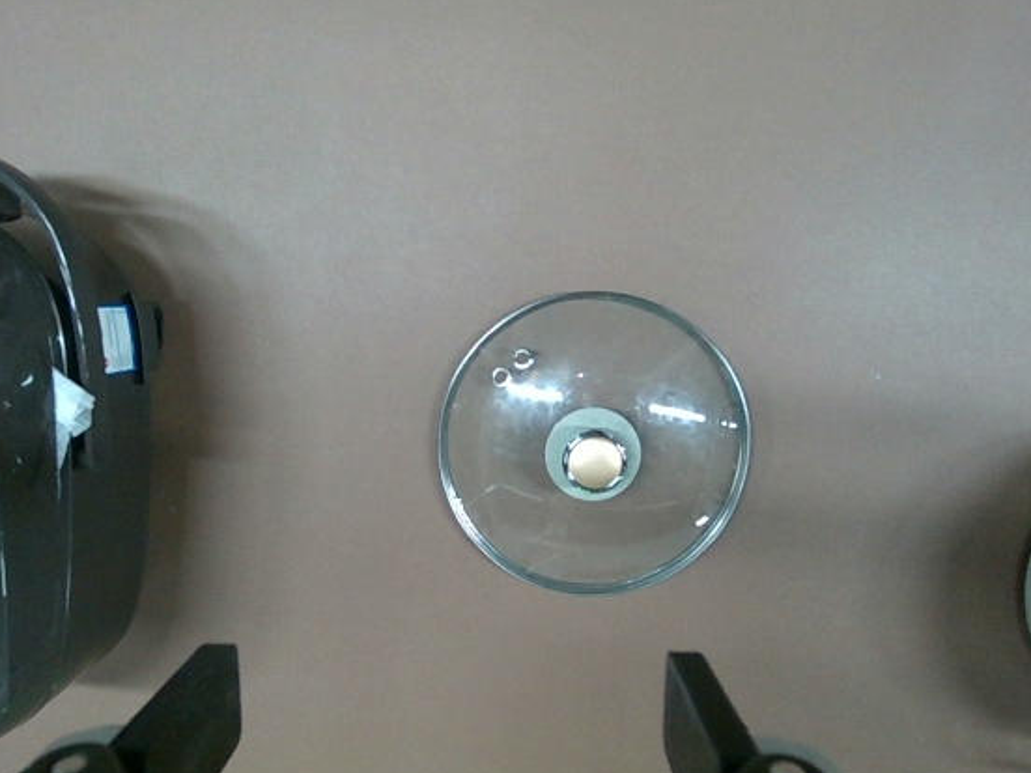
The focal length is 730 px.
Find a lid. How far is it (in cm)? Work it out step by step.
Location: (594, 428)
Edge pixels: (439, 442), (749, 442)
Size in the image = 749 - 439 = 310 px
Real size: about 24.3 cm
Depth = focal length * real size / size in the image = 730 * 24.3 / 310 = 57.2 cm
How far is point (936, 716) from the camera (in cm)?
59.3
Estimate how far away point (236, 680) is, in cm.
15.7
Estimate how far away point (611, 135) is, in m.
0.54
